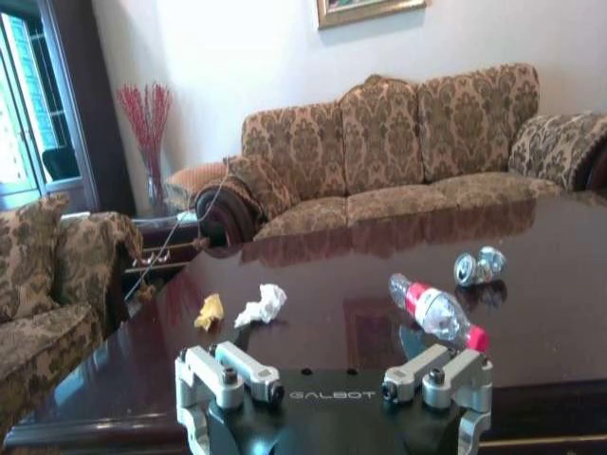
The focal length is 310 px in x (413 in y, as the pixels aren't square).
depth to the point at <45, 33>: 214.5 cm.
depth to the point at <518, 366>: 45.0 cm.
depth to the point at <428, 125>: 205.6 cm.
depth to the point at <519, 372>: 44.2 cm.
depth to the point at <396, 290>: 62.9 cm.
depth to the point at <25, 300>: 112.7 cm.
